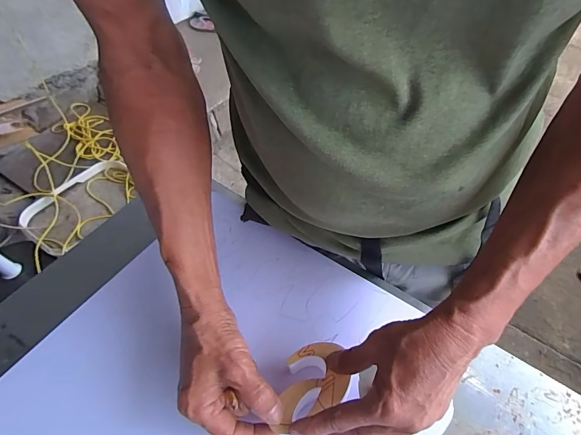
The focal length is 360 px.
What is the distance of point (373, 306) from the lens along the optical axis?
40.9 cm

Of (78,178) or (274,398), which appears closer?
(274,398)

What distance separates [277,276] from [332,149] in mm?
232

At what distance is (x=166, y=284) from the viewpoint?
0.46 meters

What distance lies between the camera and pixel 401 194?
0.879 feet

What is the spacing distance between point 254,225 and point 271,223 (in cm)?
6.9

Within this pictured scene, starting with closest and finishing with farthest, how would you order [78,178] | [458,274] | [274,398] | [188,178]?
[274,398], [188,178], [458,274], [78,178]

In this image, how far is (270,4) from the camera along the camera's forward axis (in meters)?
0.22

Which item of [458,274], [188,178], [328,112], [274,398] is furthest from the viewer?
[458,274]

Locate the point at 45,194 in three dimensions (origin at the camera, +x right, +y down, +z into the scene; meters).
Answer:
(-0.976, -0.086, 1.598)

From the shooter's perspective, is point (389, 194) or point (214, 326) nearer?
point (389, 194)

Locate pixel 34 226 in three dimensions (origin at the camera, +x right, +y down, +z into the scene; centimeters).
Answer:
(-97.5, 4.5, 151.9)

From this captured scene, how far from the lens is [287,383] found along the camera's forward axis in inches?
14.59

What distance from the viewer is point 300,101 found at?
266 mm

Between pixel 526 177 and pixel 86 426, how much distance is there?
479 millimetres

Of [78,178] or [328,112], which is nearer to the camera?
[328,112]

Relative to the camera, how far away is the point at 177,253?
339 mm

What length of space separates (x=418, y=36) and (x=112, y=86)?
260mm

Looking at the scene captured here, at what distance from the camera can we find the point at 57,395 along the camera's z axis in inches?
15.30

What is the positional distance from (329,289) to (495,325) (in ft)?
0.67

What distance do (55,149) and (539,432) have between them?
200.8 centimetres

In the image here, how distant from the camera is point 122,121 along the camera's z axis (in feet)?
1.13

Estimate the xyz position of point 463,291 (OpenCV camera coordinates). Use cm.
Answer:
(13.8, 5.9, 26.4)
